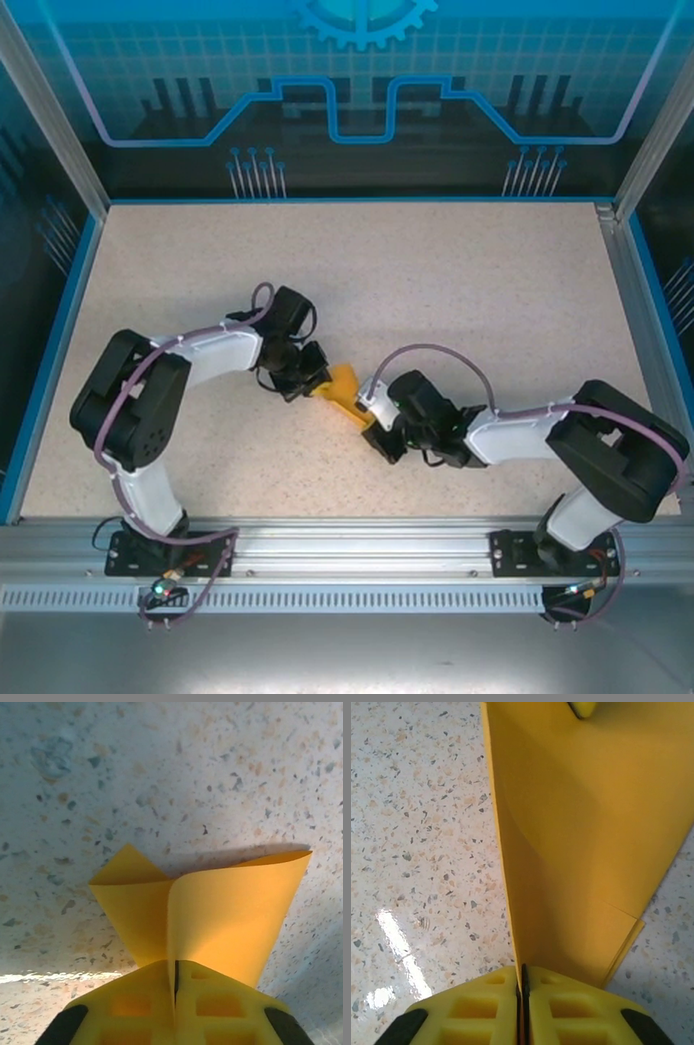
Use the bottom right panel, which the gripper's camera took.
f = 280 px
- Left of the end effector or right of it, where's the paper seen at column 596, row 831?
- Right
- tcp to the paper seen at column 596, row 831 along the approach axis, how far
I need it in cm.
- 3.9 cm
